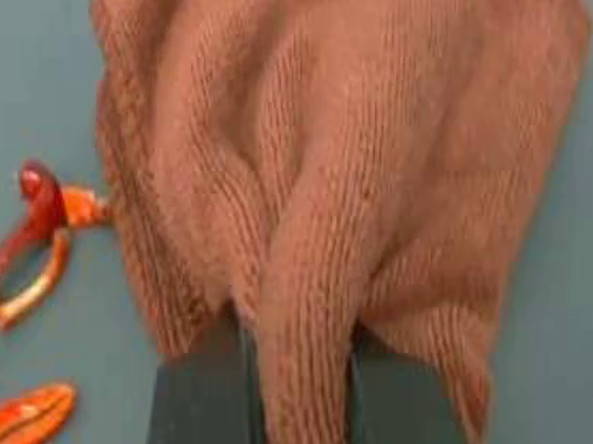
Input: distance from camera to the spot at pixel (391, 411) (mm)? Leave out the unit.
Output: 107
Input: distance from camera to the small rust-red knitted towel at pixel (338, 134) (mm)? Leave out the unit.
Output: 143
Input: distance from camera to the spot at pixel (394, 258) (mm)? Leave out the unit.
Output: 146
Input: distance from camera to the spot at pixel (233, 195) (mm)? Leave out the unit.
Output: 142
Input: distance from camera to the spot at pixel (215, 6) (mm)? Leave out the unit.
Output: 170
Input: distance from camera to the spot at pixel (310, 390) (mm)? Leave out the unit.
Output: 113
